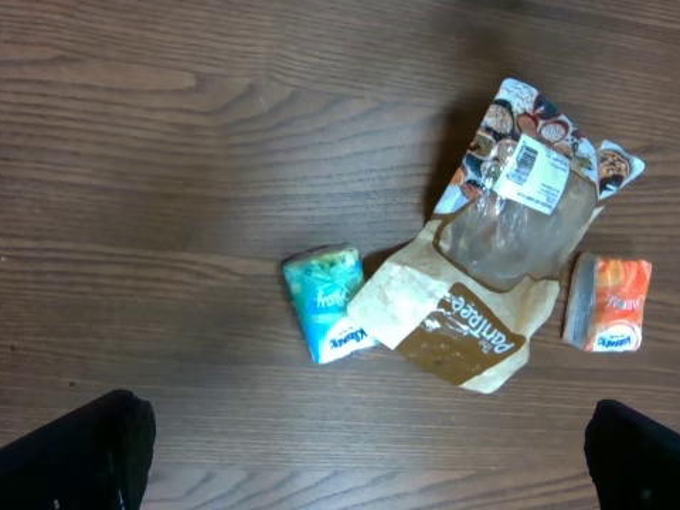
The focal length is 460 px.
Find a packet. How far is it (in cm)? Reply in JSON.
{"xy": [608, 292], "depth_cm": 34.9}
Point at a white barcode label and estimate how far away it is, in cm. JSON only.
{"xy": [531, 179], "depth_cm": 29.4}
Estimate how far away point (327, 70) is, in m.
0.325
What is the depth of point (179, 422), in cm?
33.2
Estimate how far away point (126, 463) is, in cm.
9.1
